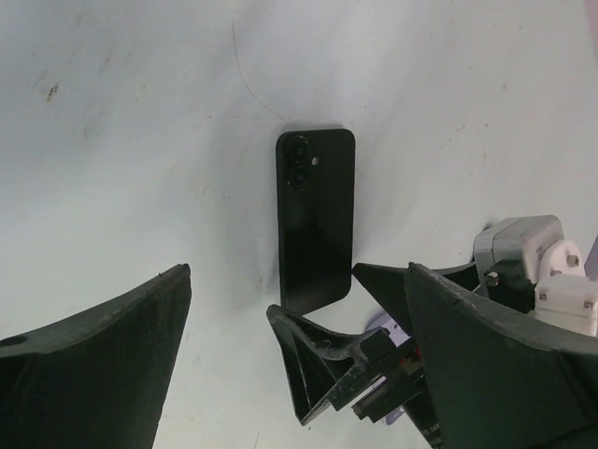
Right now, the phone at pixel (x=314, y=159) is 136 millimeters from the gripper tips.
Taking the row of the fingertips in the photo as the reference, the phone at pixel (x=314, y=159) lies above it.
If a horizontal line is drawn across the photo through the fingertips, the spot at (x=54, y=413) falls below it.
